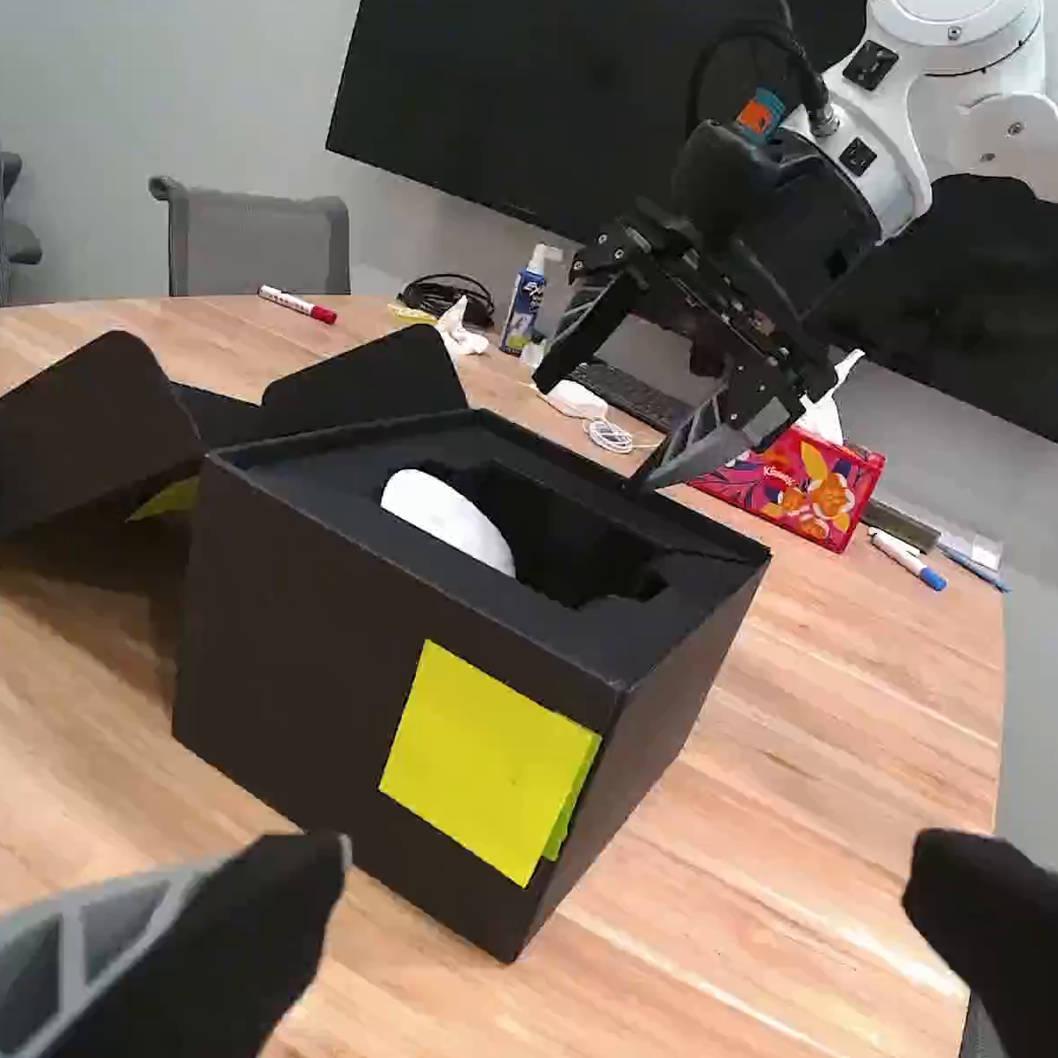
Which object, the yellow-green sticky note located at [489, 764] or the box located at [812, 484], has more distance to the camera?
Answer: the box
